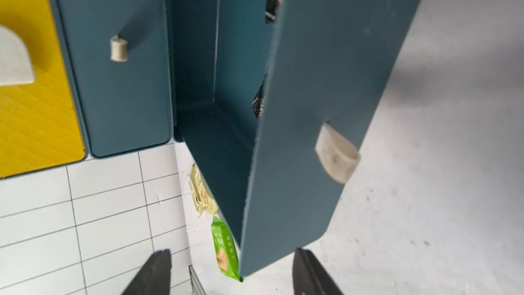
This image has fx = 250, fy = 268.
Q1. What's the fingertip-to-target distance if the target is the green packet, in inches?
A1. The green packet is located 11.4 inches from the end effector's fingertips.

